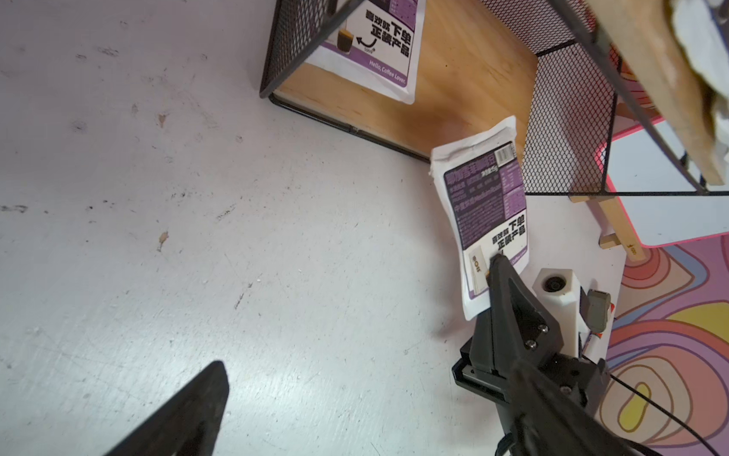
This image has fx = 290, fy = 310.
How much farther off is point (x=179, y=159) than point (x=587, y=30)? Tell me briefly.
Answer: 7.8 cm farther.
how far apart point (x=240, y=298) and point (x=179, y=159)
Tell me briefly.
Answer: About 8.7 cm.
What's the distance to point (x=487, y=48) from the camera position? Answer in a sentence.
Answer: I'd estimate 27.5 cm.
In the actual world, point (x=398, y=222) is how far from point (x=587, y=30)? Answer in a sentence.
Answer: My estimate is 18.2 cm.
